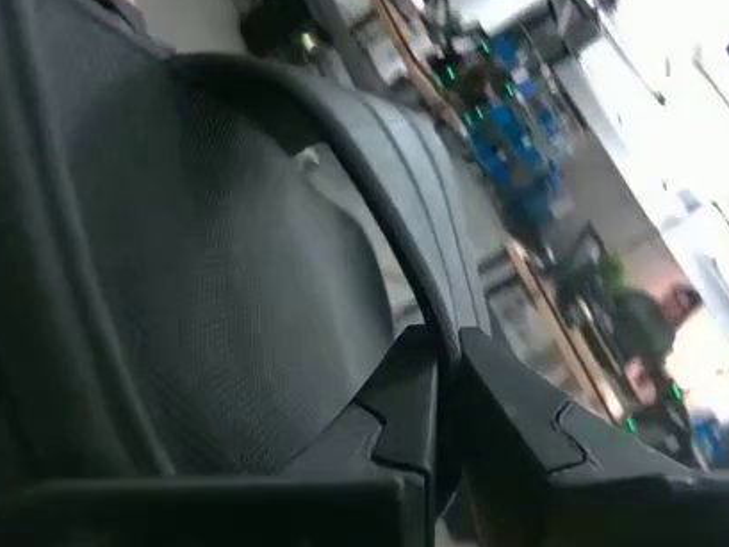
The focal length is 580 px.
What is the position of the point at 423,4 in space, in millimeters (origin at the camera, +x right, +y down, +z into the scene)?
(378, -1723, 3625)

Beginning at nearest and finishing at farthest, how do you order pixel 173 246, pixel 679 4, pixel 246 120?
pixel 173 246
pixel 246 120
pixel 679 4

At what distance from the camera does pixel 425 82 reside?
335.4 cm

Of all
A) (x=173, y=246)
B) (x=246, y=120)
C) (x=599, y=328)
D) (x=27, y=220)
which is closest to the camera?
(x=27, y=220)

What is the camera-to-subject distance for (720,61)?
3.592 meters

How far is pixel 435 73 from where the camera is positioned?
3.595 meters

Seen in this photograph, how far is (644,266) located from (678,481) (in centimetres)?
403.8

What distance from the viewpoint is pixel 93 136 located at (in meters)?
0.096

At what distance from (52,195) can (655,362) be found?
11.186 ft

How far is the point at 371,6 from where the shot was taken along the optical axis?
3645mm

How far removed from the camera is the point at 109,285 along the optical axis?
9.4 centimetres

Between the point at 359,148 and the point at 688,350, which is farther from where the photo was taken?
the point at 688,350

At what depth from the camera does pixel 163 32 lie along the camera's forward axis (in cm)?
269.9

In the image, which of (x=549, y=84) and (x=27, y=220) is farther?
(x=549, y=84)

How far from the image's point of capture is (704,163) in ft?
11.988

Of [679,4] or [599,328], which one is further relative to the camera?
[679,4]

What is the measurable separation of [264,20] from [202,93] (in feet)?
12.335

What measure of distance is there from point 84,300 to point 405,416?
4.8cm

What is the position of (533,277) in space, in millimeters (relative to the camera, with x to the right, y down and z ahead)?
(887, 17, 2992)

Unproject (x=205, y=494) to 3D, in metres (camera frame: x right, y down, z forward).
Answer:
(-0.009, 0.013, 0.036)

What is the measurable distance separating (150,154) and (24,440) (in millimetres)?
53

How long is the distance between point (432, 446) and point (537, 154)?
427.2cm

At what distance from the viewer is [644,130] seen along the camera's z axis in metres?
3.820
